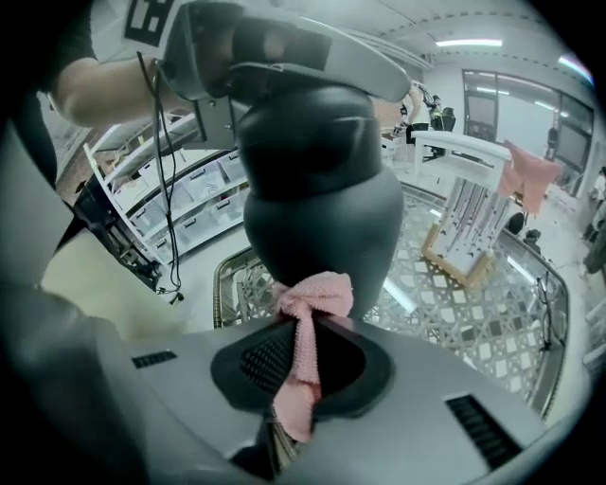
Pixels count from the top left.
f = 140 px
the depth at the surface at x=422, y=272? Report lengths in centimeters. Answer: 19.9
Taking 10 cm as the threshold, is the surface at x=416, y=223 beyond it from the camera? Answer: yes
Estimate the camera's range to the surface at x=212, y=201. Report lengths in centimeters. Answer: 147.0
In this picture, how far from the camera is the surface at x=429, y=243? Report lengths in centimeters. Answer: 19.4
